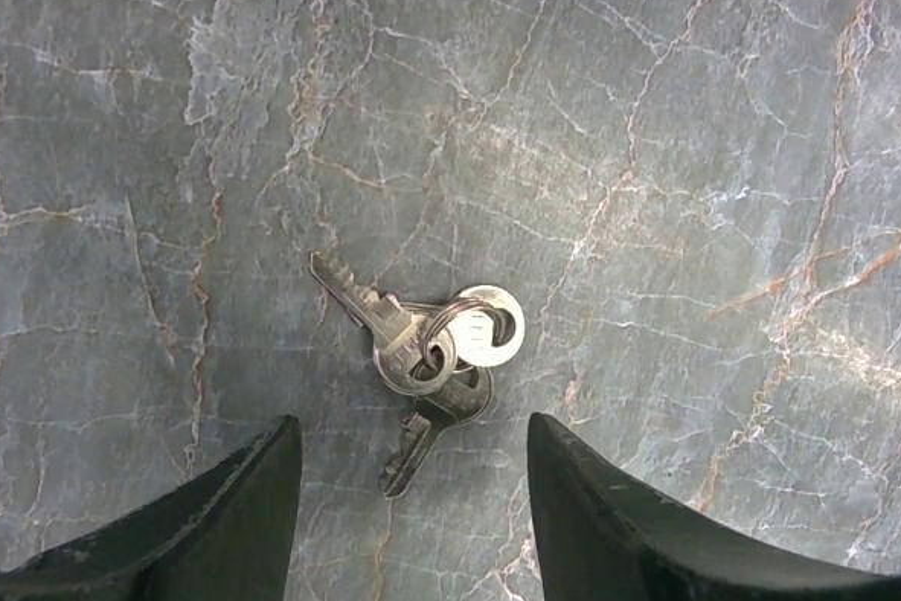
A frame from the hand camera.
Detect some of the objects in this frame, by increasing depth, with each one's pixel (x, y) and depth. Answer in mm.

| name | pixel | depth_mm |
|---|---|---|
| silver key ring | [432, 328] | 152 |
| silver metal object | [433, 321] | 152 |
| silver metal object | [398, 360] | 153 |
| silver metal object | [494, 334] | 154 |
| silver metal object | [468, 394] | 157 |

